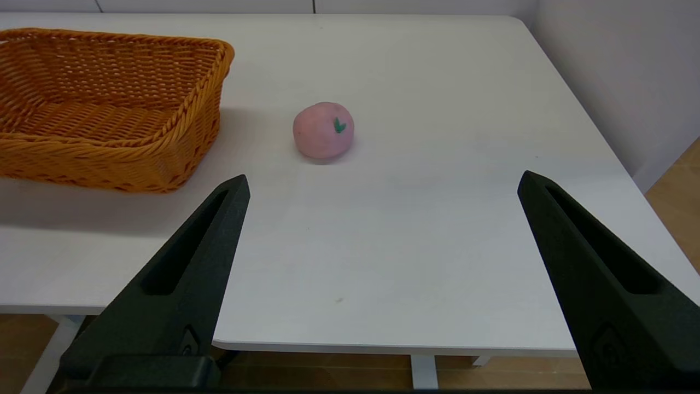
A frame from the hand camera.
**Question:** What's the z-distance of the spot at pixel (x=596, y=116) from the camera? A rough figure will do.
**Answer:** 45 centimeters

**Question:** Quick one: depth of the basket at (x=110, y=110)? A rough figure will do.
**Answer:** 41 centimeters

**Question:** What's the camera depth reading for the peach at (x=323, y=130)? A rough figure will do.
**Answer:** 34 centimeters

